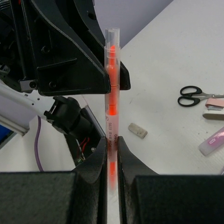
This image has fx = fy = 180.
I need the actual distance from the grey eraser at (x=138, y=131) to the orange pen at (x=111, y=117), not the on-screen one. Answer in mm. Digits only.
339

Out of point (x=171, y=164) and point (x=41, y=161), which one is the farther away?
point (x=41, y=161)

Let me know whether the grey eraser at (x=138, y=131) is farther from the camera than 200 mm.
Yes

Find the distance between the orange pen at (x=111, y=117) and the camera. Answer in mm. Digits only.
130

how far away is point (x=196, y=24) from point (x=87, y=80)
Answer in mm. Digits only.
572

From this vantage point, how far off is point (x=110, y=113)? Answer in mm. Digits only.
129

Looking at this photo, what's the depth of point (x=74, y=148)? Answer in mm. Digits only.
567

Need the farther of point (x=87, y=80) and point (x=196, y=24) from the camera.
point (x=196, y=24)

